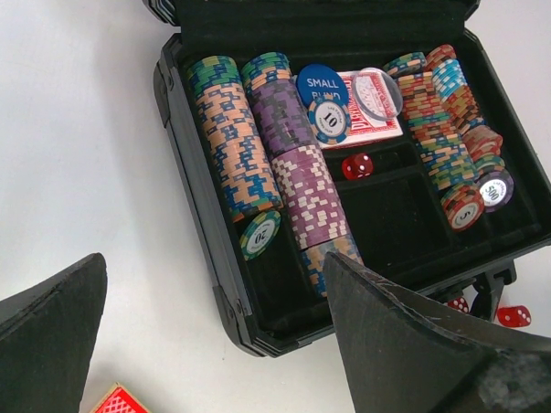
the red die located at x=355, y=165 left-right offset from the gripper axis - Right 0.11 m.
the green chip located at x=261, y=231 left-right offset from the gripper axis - Right 0.03 m.
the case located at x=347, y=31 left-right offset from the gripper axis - Right 0.11 m.
